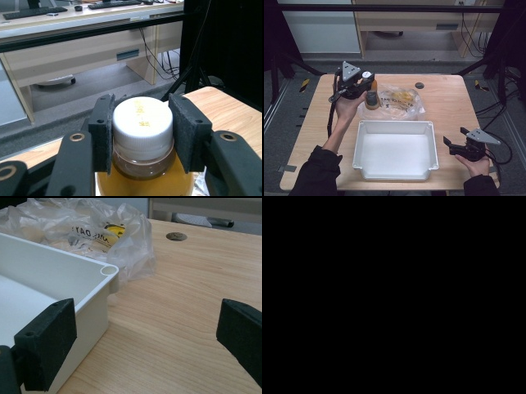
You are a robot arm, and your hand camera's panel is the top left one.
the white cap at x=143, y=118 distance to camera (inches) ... 3.4
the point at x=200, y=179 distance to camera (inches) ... 13.3
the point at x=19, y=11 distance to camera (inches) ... 50.9
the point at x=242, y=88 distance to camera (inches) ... 54.4
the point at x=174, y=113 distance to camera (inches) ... 3.6
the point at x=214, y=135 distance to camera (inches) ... 2.7
